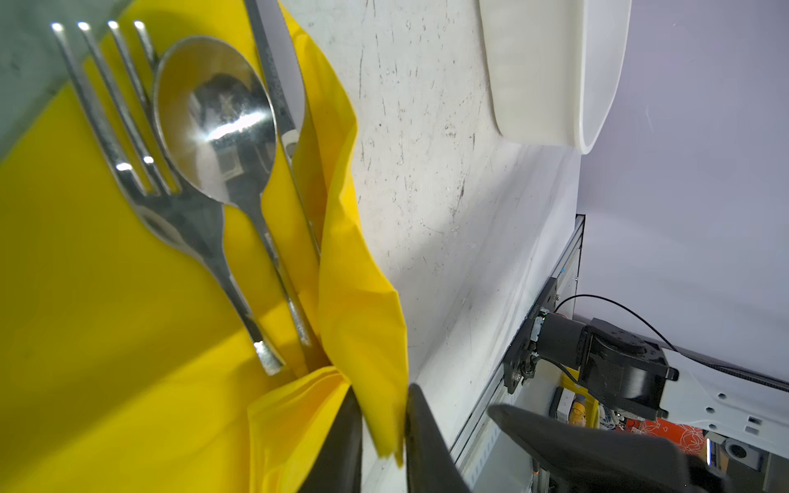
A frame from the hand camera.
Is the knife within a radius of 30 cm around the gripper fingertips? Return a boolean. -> true
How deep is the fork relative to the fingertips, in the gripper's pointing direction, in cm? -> about 2.3 cm
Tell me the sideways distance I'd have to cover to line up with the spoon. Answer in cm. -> 5.0 cm left
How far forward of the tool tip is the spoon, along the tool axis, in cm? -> about 2.9 cm
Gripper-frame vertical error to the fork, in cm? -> 5.5 cm up
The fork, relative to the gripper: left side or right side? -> left
